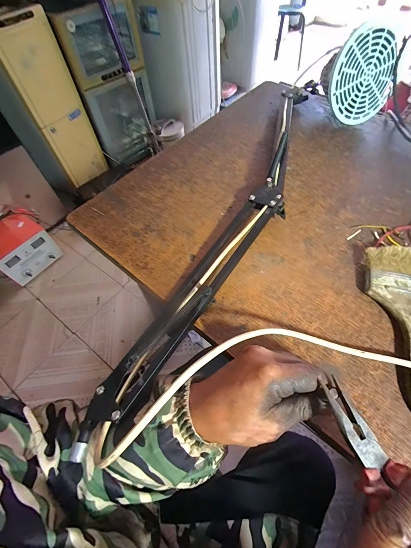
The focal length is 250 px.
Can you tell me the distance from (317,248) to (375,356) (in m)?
0.158

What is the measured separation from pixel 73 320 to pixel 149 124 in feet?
3.722

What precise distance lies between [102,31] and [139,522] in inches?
69.15

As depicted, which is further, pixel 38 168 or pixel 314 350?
pixel 38 168

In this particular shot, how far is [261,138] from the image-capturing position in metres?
0.499

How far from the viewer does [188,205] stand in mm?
422

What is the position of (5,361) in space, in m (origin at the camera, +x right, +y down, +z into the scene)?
(-0.831, 0.364, 1.056)

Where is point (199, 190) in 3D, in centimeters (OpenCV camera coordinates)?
(-1.0, -14.2, 43.4)

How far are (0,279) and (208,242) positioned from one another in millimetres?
1342

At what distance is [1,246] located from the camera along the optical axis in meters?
1.181

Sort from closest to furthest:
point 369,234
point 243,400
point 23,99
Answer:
point 243,400 → point 369,234 → point 23,99

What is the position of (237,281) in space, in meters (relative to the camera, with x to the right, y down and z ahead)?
(0.043, 0.011, 0.345)

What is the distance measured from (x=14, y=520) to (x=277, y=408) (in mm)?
222

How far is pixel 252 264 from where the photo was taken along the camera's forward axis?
35.8 centimetres

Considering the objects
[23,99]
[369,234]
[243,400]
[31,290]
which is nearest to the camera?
[243,400]

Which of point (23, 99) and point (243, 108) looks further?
point (23, 99)

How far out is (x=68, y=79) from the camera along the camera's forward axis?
1.098 m

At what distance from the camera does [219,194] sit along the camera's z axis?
1.412 ft

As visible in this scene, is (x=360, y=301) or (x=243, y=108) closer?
(x=360, y=301)

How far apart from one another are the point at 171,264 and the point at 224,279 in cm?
8.4

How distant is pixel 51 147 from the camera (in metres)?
1.086

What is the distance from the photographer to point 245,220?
1.213 feet

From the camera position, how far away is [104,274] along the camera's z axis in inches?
52.49
